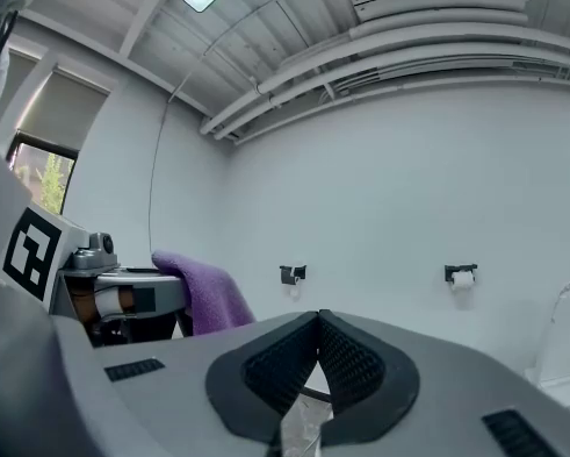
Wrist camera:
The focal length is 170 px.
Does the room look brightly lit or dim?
The room looks fairly bright, with daylight showing at a window on the left.
Let me check the distance from the cloth at x=204, y=292 to the spot at pixel x=179, y=95. In m, please. Roughly is fine. Digits only.
2.2
Depth of the spot at pixel x=211, y=104 from the viewer? In m, please. Roughly is fine. Digits only.
1.7
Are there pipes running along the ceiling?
Yes, there are.
camera distance: the spot at pixel x=420, y=190 less than the spot at pixel x=244, y=247?
Yes
Does the camera see the cloth at x=204, y=292 at a greater distance than the spot at pixel x=179, y=95?
No
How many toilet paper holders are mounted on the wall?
There are two holders on the wall.
